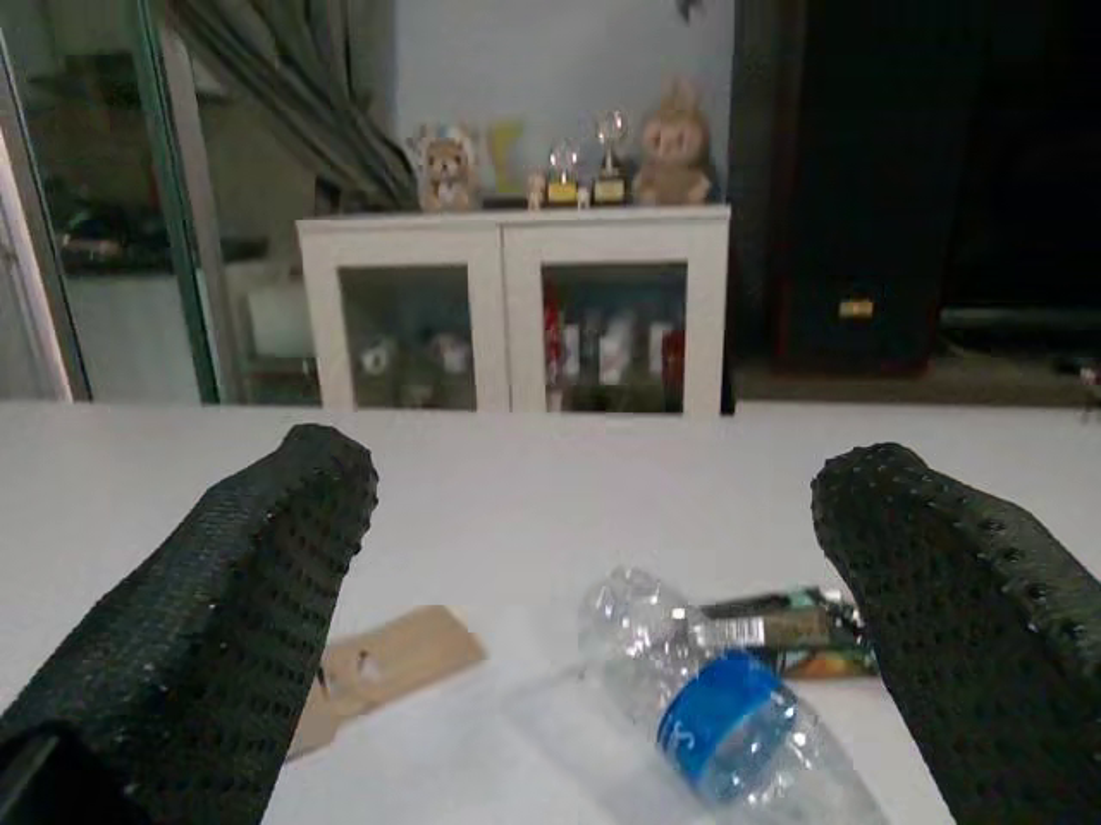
Actual length of the blue label, please. Roughly is fine. -> 0.05 meters
Work out how far the blue label is from the camera's viewpoint. Roughly is fine. -> 0.25 meters
